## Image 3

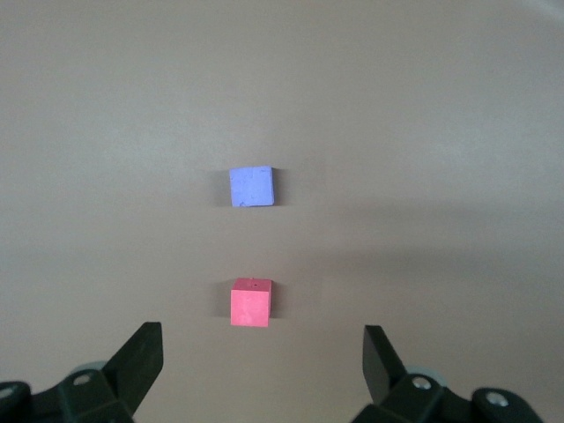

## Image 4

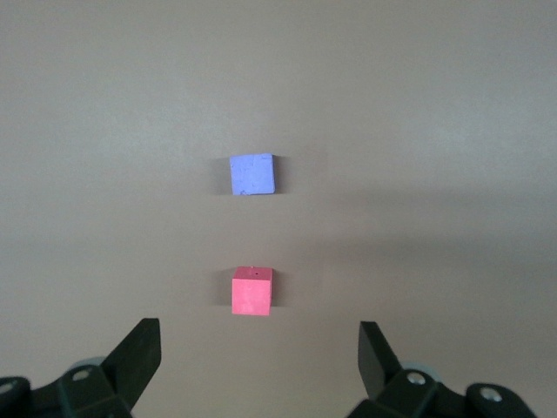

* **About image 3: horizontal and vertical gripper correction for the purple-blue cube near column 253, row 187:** 0.038 m left, 0.073 m up.
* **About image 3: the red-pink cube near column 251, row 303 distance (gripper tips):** 0.385 m.
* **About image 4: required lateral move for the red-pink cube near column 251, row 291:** Left.
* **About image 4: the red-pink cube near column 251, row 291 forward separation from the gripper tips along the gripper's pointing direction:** 0.359 m.
